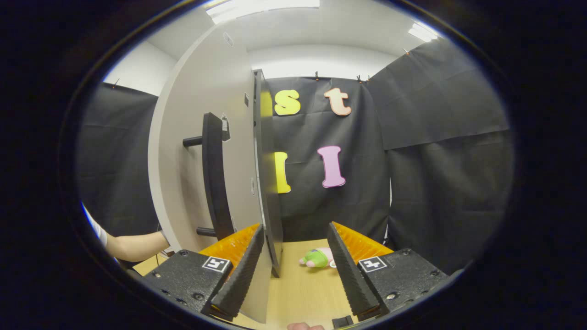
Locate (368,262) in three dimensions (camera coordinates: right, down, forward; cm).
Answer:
(4.3, 6.3, 6.1)

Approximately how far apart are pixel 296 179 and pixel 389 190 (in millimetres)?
626

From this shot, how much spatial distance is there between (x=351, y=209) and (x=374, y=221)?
0.703ft

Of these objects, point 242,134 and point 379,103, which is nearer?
point 242,134

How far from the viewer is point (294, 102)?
0.896 m

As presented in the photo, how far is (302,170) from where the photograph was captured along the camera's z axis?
876mm

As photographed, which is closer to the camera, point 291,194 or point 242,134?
point 242,134

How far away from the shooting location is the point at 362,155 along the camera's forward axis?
2.782 ft

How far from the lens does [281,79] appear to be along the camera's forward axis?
91.0 centimetres

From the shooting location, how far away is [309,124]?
0.888 m

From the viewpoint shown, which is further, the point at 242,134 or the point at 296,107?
the point at 296,107

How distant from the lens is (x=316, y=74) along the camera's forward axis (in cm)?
90.4

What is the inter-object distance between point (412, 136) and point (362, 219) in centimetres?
66.7

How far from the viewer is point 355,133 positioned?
2.815 ft

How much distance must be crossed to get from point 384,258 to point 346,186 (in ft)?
2.744

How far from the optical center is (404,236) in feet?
2.152

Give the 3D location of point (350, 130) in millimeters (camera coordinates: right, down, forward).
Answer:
(358, -274, 858)
